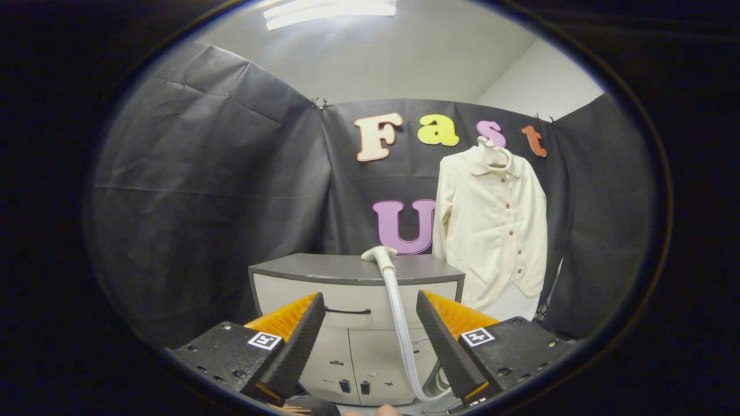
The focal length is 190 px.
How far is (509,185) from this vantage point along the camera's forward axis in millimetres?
523

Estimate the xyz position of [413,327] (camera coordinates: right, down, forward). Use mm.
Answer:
(86, 287, 348)

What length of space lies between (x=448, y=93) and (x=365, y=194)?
227.8cm

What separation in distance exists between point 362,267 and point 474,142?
0.976 m

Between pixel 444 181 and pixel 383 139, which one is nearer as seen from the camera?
pixel 444 181

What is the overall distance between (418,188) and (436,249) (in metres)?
0.419

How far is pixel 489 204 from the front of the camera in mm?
513

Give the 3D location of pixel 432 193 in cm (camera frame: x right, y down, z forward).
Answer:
(28.0, -12.3, 87.8)

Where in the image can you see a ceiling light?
[329,11]

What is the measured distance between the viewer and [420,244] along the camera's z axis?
870 millimetres

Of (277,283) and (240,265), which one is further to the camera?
(240,265)

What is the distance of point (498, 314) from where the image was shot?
42.7 centimetres

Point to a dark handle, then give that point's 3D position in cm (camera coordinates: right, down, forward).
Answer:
(348, 311), at (-5.5, 23.0, 34.6)

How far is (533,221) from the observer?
0.491 m

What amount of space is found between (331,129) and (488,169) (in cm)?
84.2

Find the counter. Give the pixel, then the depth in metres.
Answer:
(324, 269), 0.429 metres

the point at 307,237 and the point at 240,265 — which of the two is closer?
the point at 240,265

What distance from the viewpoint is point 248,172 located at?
531mm

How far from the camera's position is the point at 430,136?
0.910m

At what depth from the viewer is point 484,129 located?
0.897 meters
